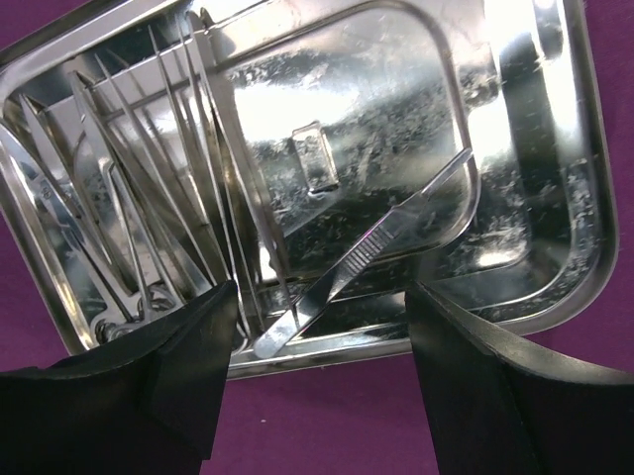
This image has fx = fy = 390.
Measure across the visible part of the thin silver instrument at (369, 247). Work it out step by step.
Actual size ≈ 12.7 cm
Edges: (257, 356), (471, 150)
Size in the image = √((471 - 257)² + (356 - 150)²) = 297 px
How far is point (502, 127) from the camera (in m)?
0.135
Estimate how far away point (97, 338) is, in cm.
19.9
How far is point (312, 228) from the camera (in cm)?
16.1
